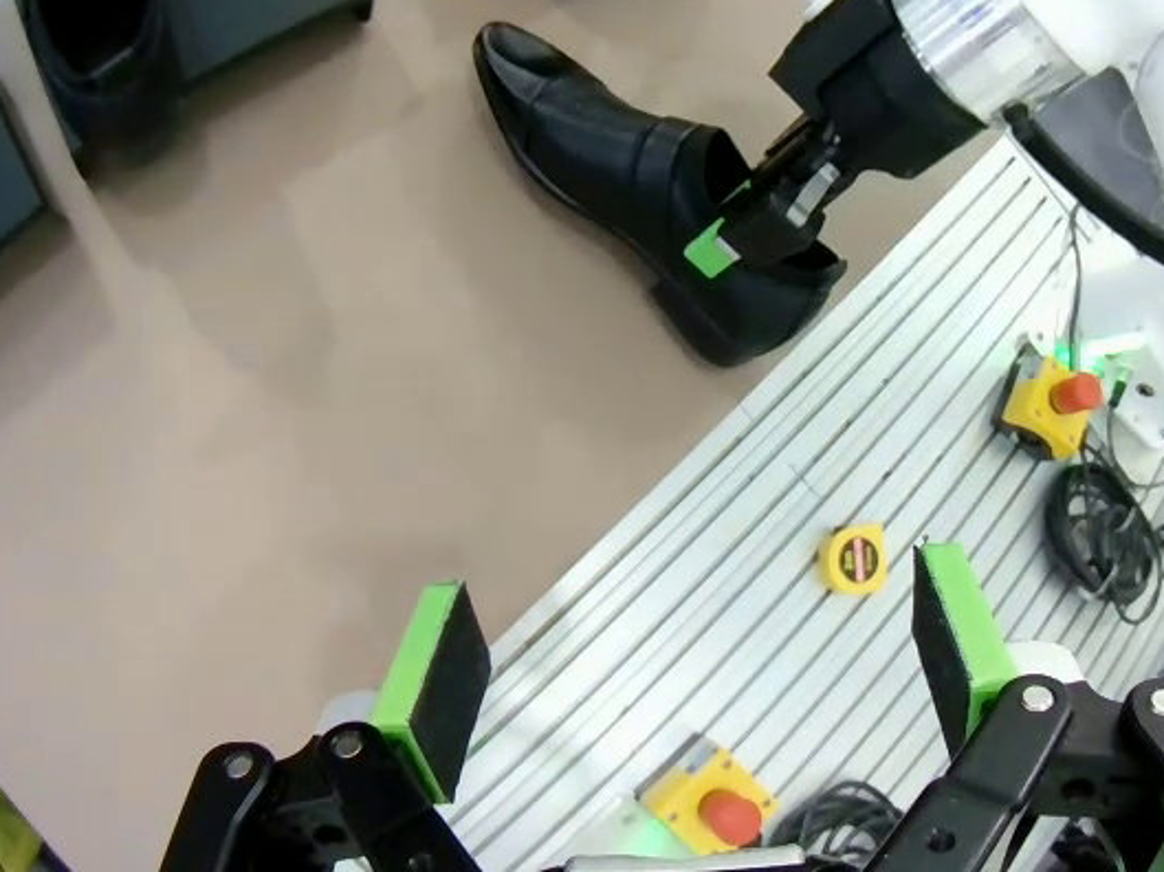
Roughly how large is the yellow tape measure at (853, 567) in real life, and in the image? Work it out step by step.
Physical size ≈ 5.9 cm
Opposite edges: (848, 527), (857, 595)
Apparent size = √((857 − 848)² + (595 − 527)²) = 69 px
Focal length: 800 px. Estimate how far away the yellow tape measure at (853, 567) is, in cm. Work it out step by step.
Distance = focal length × physical size ÷ apparent size = 800 × 5.9 ÷ 69 = 68.4 cm
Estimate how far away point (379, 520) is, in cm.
42.9
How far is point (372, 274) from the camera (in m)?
0.460
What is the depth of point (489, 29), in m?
0.472
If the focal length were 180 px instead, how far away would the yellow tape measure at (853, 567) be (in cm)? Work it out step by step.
Distance = focal length × physical size ÷ apparent size = 180 × 5.9 ÷ 69 = 15.4 cm
